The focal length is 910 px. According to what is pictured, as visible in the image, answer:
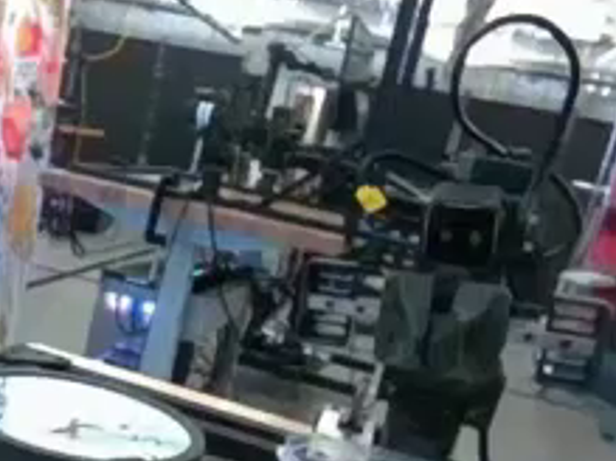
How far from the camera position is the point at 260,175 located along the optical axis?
2.546 metres

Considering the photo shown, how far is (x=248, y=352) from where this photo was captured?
307.7cm

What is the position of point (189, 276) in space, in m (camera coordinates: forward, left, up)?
(2.367, 0.306, -0.118)

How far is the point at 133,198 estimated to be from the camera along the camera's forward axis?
2.260m

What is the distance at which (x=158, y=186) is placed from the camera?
225.1 cm

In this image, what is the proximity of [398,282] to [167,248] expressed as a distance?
1.759 m

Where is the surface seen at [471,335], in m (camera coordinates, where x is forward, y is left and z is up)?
(0.605, -0.098, -0.067)

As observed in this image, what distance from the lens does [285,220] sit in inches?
89.96

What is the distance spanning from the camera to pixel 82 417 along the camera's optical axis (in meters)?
0.671

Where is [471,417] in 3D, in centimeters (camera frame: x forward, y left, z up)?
(74.5, -12.3, -14.6)

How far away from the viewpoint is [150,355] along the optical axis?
8.132 ft

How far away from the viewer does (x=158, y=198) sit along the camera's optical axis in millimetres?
2239

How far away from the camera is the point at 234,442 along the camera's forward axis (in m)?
0.771

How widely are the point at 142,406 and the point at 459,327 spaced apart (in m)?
0.268
